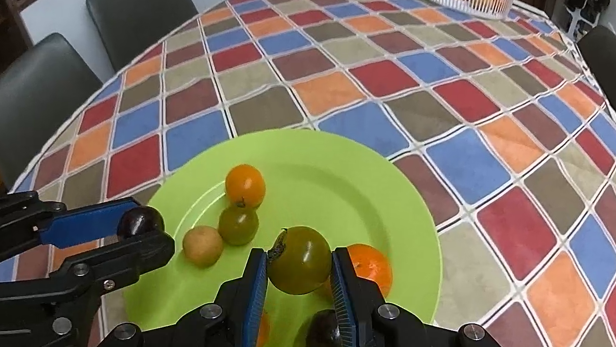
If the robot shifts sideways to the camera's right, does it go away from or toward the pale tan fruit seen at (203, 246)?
away from
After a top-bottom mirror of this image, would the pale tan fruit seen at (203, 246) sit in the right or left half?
left
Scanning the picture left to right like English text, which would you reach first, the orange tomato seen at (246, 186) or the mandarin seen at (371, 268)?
the orange tomato
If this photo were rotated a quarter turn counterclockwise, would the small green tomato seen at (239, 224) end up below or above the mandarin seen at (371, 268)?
below
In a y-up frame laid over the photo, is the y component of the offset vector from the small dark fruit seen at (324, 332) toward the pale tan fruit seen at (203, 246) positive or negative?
positive
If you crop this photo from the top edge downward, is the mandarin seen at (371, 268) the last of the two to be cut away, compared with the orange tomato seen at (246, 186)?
yes
